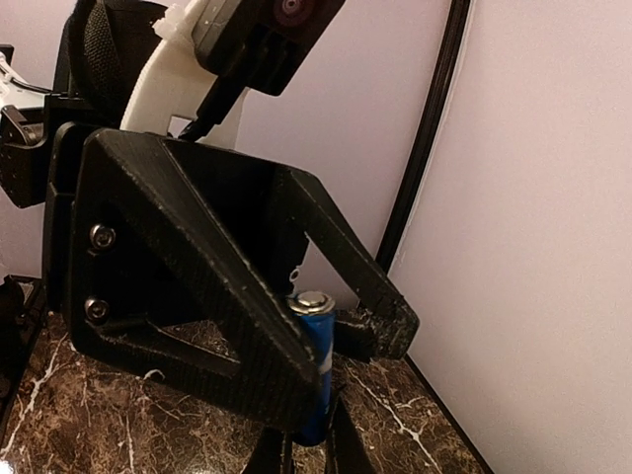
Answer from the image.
the point at 403,283 depth	74.3 centimeters
farther from viewpoint the point at 598,303 vs the point at 209,233	The point at 598,303
the point at 333,81 z distance from camera	58.4 centimeters
distance the point at 333,81 to the point at 598,303	57.1 centimeters
deeper of the point at 345,225 and the point at 13,249	The point at 13,249
sensor-to-point at 56,296 distance	8.9 centimeters
the point at 56,296 to the point at 403,283 straight line	72.5 centimeters
